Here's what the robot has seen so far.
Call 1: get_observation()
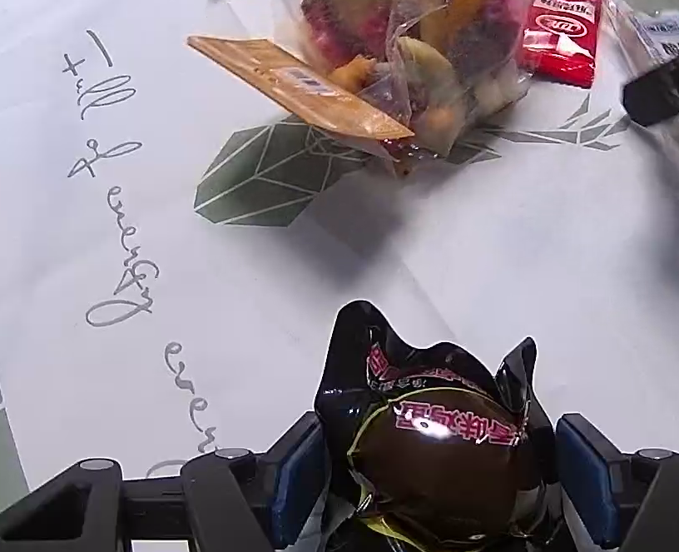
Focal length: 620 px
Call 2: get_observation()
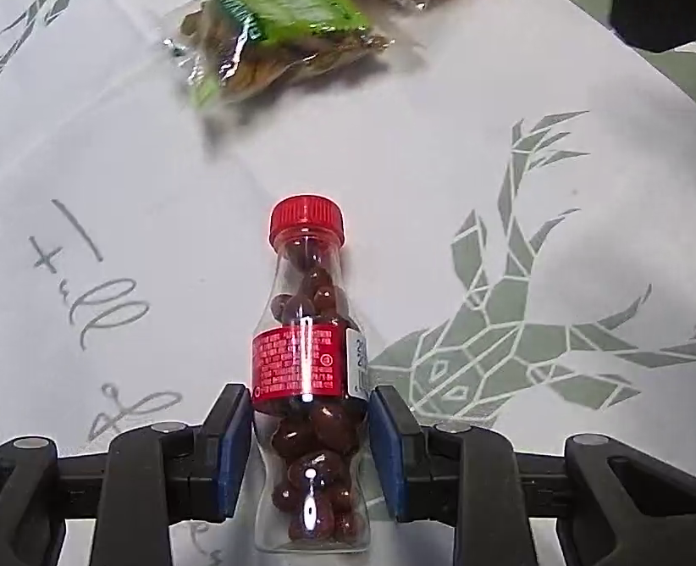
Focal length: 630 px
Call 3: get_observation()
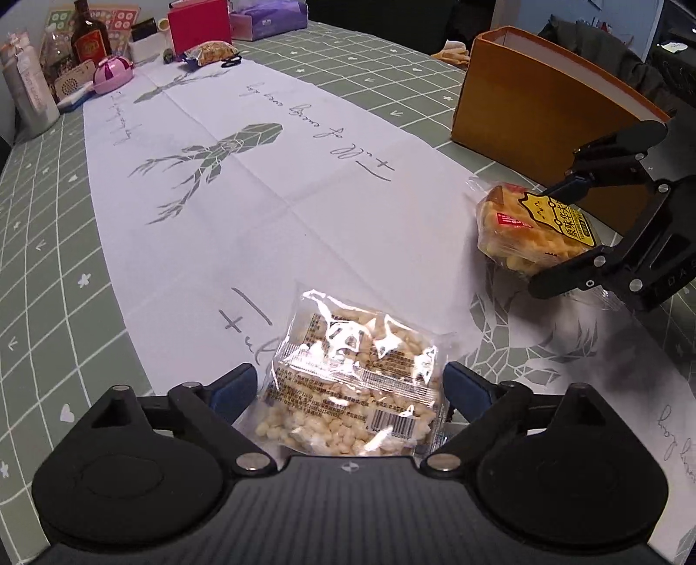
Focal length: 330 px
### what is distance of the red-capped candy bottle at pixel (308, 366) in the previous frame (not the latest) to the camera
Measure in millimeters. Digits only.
146

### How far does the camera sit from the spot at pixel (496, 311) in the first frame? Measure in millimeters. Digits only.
179

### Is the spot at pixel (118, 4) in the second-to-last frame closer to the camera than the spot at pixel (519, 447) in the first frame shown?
no

